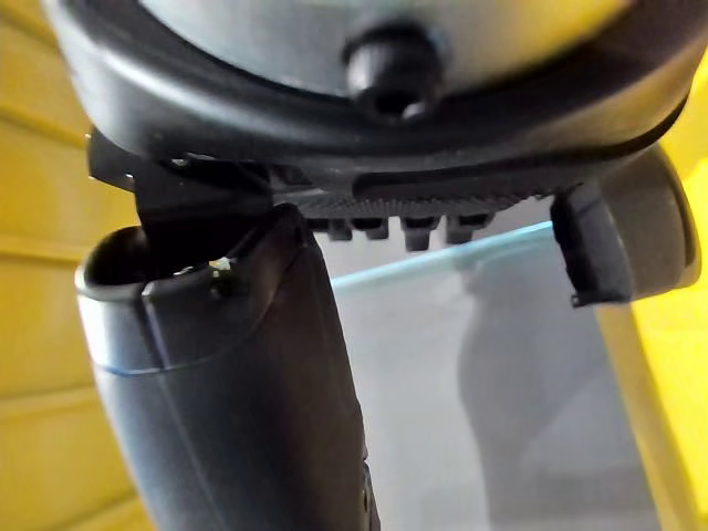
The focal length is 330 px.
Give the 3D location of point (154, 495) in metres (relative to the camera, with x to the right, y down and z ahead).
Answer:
(-0.040, 0.044, 0.065)

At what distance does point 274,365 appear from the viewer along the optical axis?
0.203ft

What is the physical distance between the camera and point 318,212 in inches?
3.34

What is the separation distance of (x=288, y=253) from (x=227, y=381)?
26mm

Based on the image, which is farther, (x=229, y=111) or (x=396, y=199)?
(x=396, y=199)

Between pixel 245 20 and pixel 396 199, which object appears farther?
pixel 396 199

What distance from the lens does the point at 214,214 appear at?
2.61 inches

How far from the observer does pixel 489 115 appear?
0.176ft

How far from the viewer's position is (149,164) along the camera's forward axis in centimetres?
6.4

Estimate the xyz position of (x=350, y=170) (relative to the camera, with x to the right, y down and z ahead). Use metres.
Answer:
(-0.002, -0.018, 0.061)

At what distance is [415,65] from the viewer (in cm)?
4.6

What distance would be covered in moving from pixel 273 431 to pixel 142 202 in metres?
0.050

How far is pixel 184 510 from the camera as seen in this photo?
0.217 ft

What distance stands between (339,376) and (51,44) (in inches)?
7.46

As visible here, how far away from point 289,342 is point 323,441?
2.5 centimetres

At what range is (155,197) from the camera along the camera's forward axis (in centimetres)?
6.5

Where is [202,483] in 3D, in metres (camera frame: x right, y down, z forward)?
(-0.030, 0.040, 0.064)

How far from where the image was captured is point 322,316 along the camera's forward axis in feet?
0.252

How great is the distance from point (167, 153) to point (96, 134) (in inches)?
0.59

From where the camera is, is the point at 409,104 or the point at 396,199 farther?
the point at 396,199

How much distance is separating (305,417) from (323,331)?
1.8 cm
